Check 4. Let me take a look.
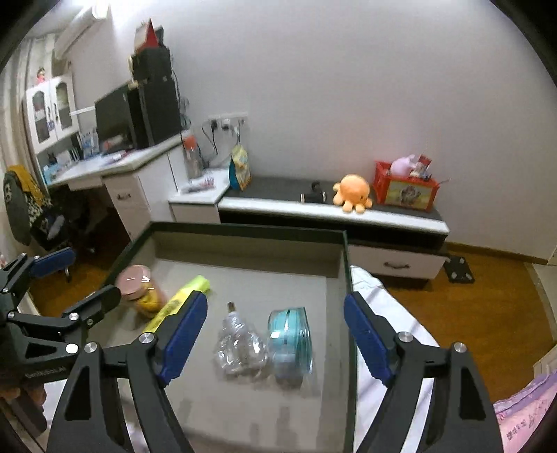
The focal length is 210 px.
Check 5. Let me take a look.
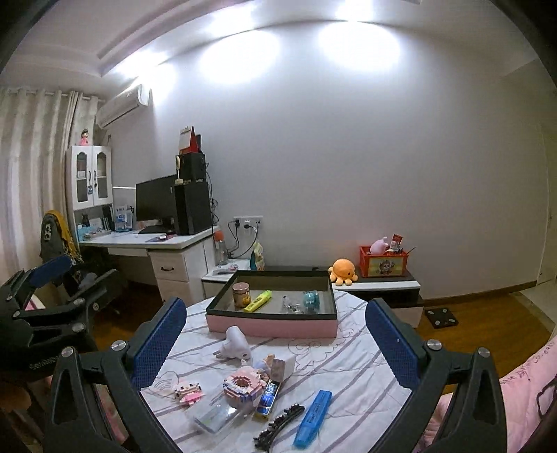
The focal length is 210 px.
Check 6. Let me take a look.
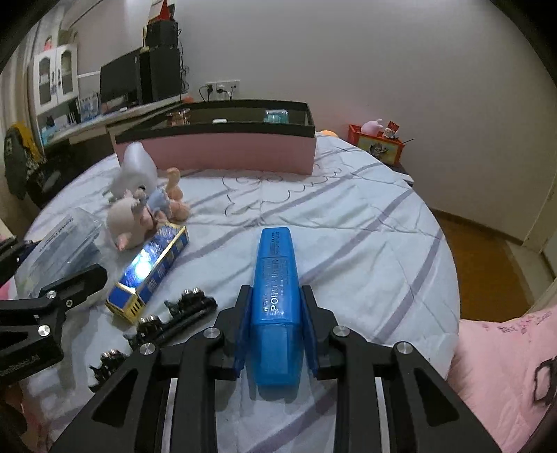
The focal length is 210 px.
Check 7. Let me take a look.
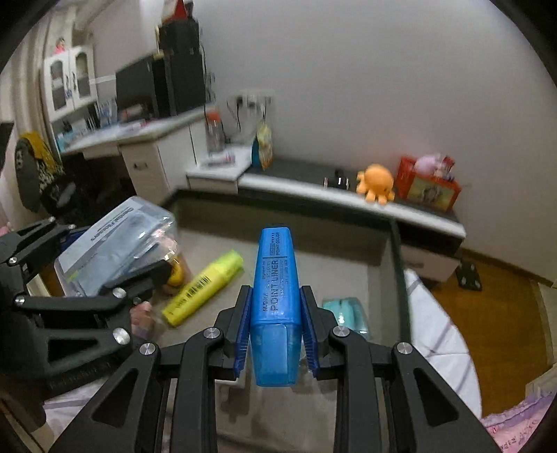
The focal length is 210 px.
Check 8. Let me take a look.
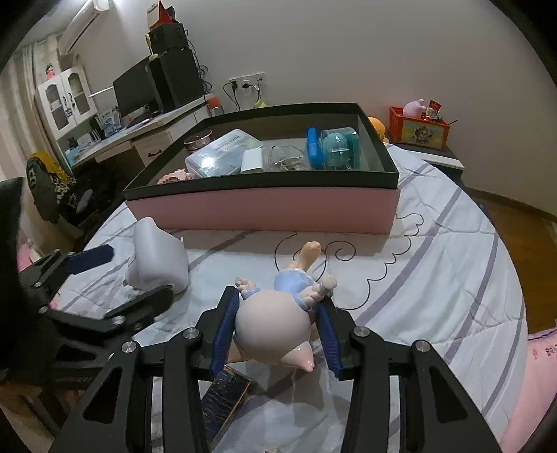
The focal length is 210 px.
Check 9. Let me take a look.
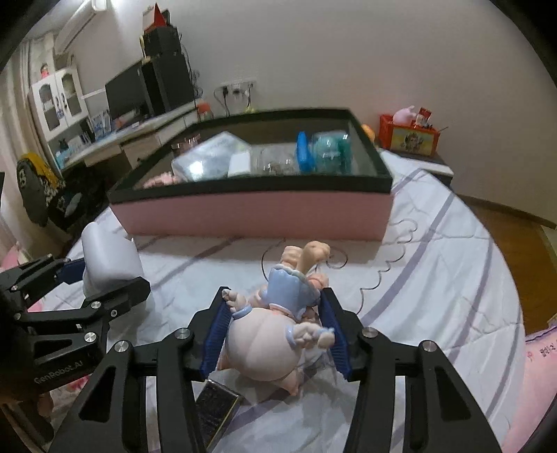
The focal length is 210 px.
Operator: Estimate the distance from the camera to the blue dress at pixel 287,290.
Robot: approximately 103mm
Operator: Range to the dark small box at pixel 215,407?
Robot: approximately 83mm
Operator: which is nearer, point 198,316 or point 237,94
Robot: point 198,316
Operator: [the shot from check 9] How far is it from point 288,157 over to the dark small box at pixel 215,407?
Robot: approximately 253mm
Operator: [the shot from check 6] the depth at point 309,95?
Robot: approximately 1101mm
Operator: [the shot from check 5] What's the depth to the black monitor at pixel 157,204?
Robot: approximately 1610mm
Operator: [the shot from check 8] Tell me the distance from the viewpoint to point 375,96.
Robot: approximately 924mm
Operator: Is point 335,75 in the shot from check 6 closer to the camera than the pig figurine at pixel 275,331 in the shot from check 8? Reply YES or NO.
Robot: NO
